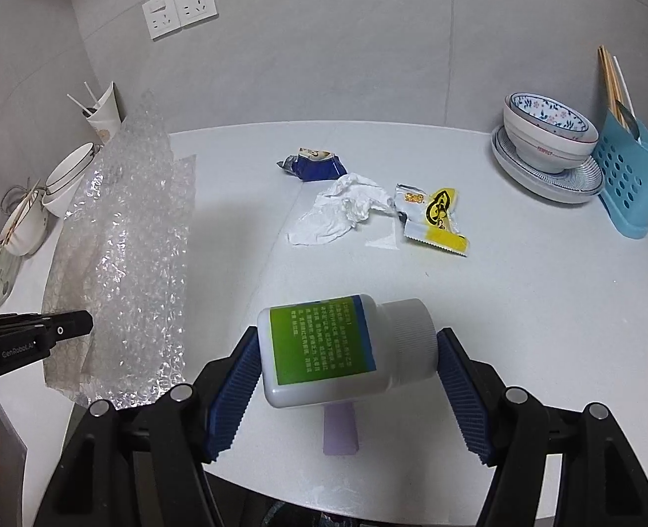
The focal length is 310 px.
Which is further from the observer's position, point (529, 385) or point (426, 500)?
point (529, 385)

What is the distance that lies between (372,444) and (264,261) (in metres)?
0.219

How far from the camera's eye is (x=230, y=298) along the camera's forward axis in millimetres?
315

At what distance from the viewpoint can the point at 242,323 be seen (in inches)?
11.58

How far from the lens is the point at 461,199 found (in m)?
0.353

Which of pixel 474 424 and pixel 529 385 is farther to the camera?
pixel 529 385

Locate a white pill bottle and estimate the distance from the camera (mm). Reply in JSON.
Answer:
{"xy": [340, 351], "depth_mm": 102}

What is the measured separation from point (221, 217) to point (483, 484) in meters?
0.420

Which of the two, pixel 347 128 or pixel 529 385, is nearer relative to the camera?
pixel 529 385

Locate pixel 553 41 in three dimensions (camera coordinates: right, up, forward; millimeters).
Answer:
(332, 334, 263)

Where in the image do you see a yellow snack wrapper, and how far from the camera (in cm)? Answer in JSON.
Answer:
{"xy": [437, 219], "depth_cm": 32.4}

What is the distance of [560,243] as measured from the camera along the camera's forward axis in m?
0.288

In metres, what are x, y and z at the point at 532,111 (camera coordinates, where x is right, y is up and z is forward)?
(0.329, 0.244, 0.359)

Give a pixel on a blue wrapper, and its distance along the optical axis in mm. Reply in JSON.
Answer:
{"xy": [316, 164], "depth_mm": 388}

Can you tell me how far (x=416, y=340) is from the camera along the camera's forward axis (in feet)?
0.342

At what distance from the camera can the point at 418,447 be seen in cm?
20.2

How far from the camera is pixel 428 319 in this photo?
10.7 cm

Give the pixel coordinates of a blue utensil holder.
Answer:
[638,177]

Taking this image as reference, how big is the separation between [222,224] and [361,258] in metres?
0.191

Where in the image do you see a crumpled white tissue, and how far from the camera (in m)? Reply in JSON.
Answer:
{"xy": [340, 212], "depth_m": 0.356}

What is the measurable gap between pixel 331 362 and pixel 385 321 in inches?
0.96

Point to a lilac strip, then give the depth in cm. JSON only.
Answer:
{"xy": [340, 430], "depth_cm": 21.8}

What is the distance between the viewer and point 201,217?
404mm
